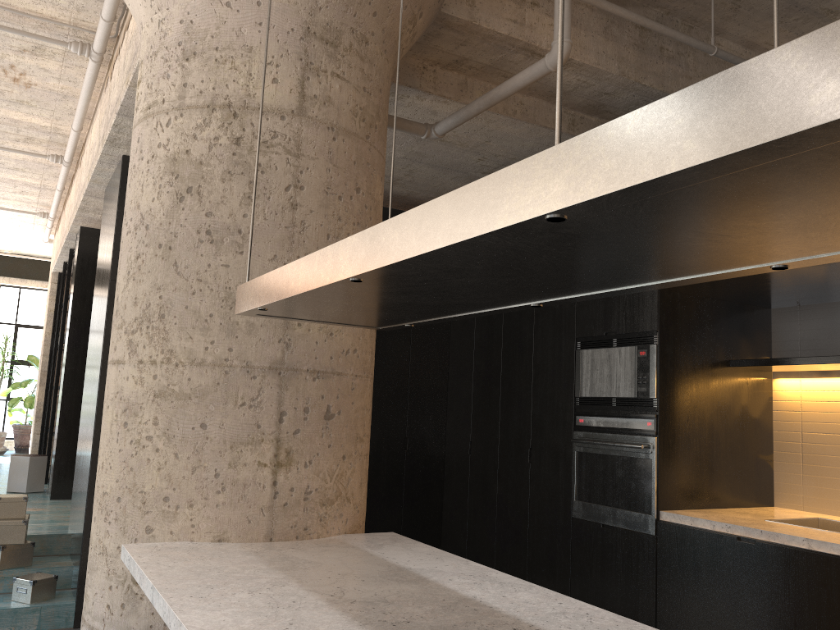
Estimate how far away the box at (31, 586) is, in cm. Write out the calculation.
Opposite edges: (12, 588), (56, 588)
True span ~ 26.8 cm
Span in pixels = 56 - 12 = 44 px
Focal length ~ 730 px
Depth = focal length * true span / span in pixels = 730 * 26.8 / 44 = 444.6 cm
